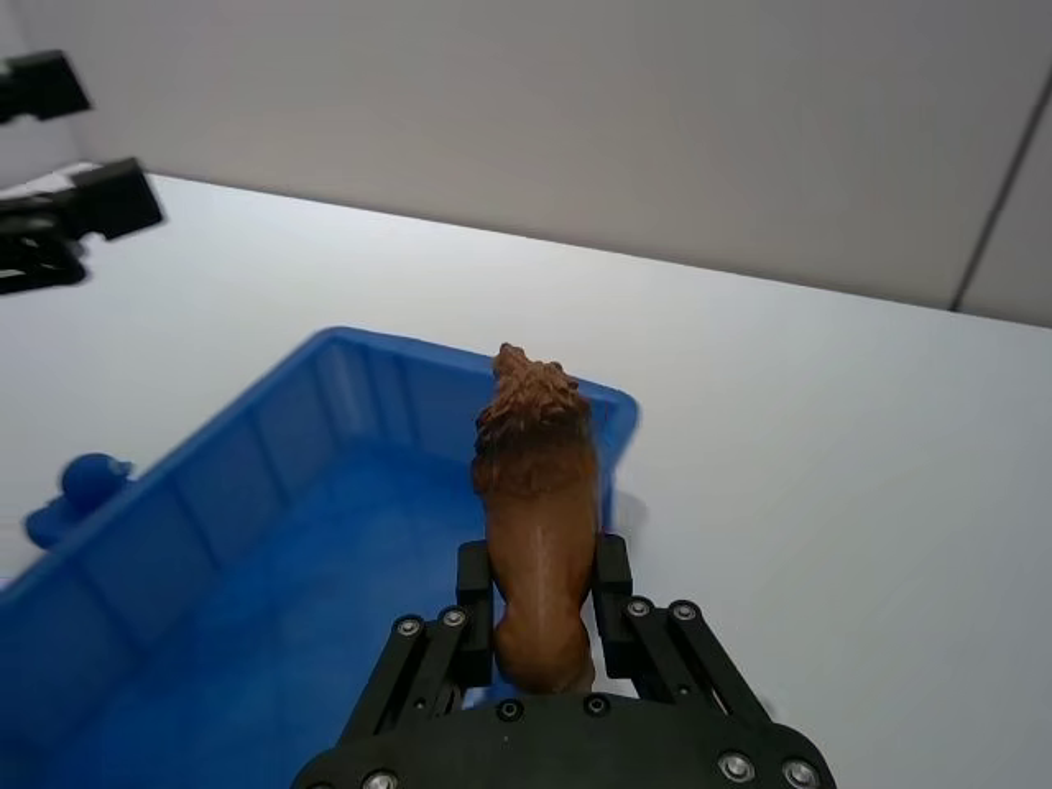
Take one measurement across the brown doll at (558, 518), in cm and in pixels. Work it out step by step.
Physical span ≈ 2.8 cm
Edge pixels: (487, 518), (597, 518)
Span in pixels = 597 − 487 = 110 px
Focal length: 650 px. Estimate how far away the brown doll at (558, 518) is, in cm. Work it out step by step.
Distance = focal length × physical span / span in pixels = 650 × 2.8 / 110 = 16.5 cm
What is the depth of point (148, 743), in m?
0.25
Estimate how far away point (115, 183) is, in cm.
17.8
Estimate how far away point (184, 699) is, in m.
0.26
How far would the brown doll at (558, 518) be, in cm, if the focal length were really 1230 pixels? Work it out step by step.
Distance = focal length × physical span / span in pixels = 1230 × 2.8 / 110 = 31.3 cm
